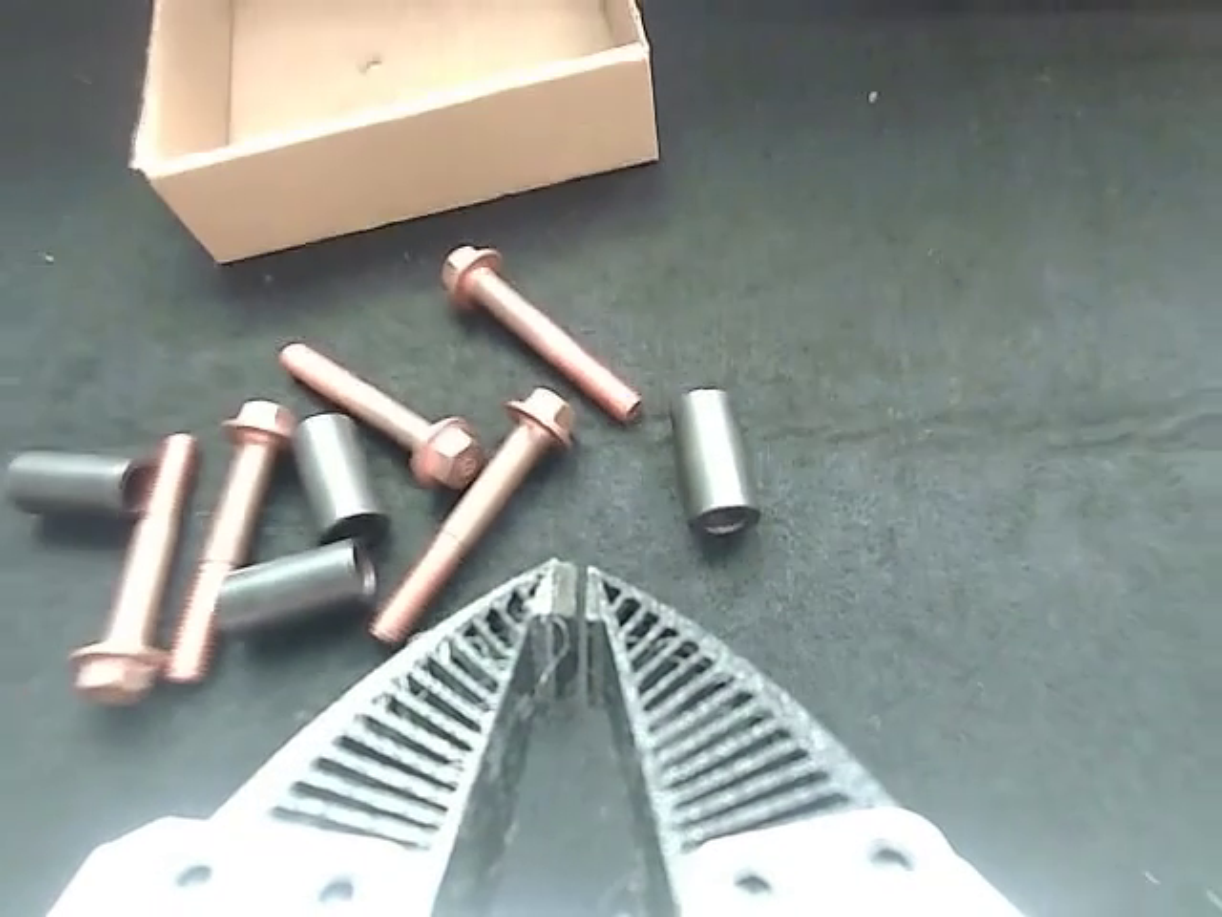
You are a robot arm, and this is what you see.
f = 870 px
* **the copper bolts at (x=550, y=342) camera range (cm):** 25
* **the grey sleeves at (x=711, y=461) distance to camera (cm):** 22
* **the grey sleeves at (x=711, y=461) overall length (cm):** 4
